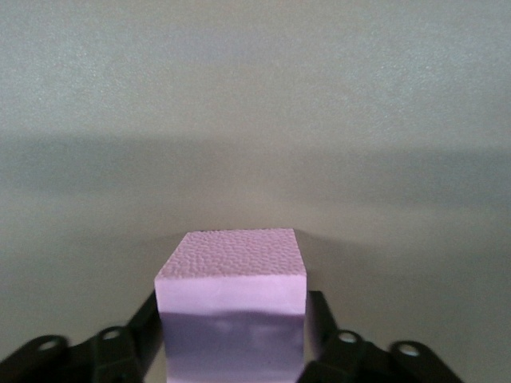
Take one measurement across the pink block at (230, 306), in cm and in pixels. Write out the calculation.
Actual size: about 5.8 cm
Opposite edges: (158, 306), (304, 306)
Size in the image = 304 - 158 = 146 px
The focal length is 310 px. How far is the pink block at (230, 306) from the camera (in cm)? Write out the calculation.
Distance from the camera = focal length * actual size / size in the image = 310 * 5.8 / 146 = 12.3 cm
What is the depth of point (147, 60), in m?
0.155
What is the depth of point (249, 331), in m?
0.123
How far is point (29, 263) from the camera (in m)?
0.181
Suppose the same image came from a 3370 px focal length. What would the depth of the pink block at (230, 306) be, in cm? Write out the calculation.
Distance from the camera = focal length * actual size / size in the image = 3370 * 5.8 / 146 = 133.9 cm
